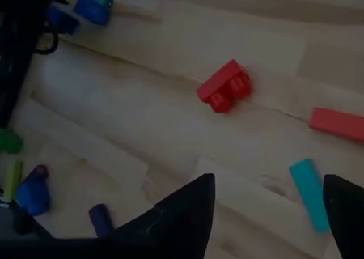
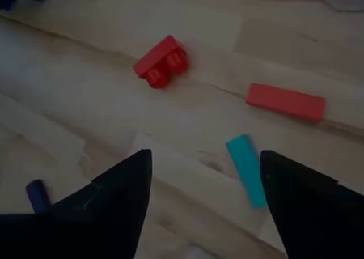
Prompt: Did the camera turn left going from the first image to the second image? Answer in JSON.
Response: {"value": "no"}

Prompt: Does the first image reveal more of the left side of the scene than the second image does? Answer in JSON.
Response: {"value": "yes"}

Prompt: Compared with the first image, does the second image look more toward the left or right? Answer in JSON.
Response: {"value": "right"}

